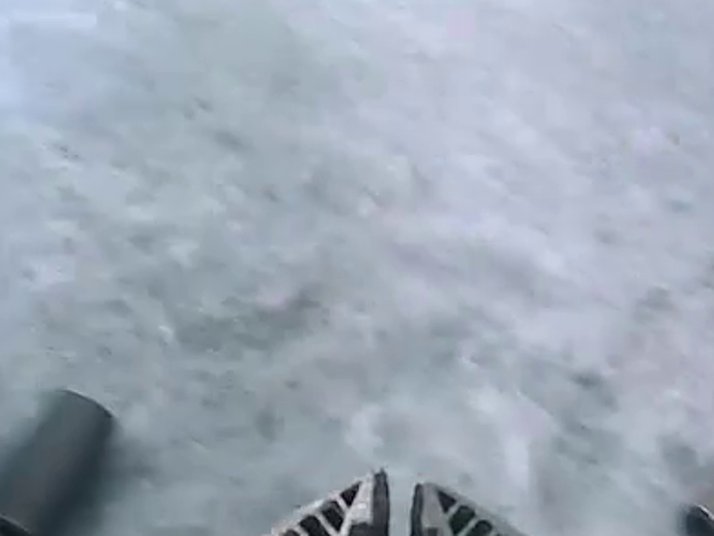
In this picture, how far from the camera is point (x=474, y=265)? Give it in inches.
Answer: 10.1 in
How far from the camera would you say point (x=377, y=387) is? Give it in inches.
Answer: 8.8 in
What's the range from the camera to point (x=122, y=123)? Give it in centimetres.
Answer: 28.2 cm
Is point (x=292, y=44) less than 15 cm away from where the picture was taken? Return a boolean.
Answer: False
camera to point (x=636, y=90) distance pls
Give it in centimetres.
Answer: 32.5 cm
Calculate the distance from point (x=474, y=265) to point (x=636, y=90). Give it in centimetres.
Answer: 12.5 cm
